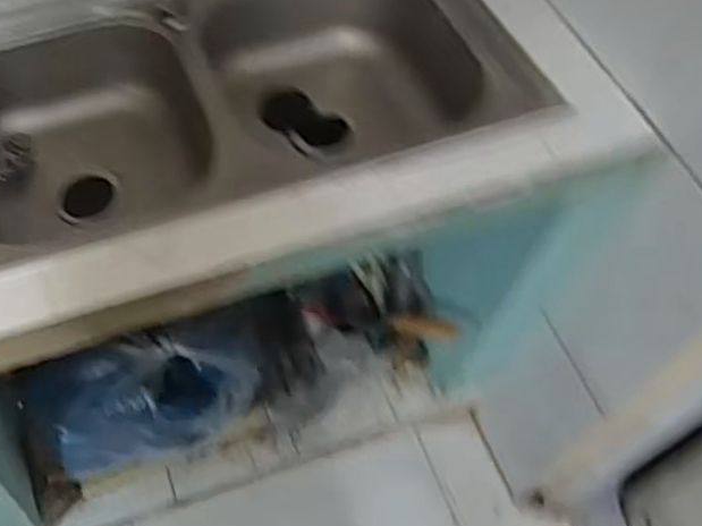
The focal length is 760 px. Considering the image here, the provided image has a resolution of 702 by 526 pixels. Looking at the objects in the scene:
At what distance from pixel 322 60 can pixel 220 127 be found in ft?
0.907

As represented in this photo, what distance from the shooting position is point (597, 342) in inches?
46.46

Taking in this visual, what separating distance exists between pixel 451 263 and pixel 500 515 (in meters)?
0.504

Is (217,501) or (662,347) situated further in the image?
(217,501)

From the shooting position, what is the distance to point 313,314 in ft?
4.361

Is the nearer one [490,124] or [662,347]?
[490,124]

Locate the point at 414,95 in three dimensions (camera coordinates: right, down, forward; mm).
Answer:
(80, -232, 1114)

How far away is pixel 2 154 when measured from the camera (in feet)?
3.157

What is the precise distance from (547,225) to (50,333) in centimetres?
68.2

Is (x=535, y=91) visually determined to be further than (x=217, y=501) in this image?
No

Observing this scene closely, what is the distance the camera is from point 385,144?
111.9 centimetres

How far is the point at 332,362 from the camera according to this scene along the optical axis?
1311 mm

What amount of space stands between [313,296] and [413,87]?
1.454 feet

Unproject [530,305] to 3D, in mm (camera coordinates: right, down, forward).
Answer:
(256, 65, 1247)

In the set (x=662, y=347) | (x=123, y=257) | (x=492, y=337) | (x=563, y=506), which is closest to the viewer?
(x=123, y=257)

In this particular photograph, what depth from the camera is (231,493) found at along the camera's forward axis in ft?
4.568

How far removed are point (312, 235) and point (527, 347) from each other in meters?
0.579

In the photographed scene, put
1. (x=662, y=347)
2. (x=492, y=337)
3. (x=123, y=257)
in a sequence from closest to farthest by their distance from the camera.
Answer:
(x=123, y=257) → (x=662, y=347) → (x=492, y=337)

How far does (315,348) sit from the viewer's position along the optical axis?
129.0cm

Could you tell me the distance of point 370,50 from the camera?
1.132 metres

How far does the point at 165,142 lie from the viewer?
1.047m

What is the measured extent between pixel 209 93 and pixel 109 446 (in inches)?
22.96

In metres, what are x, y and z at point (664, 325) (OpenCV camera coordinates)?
(0.369, 0.078, 1.057)
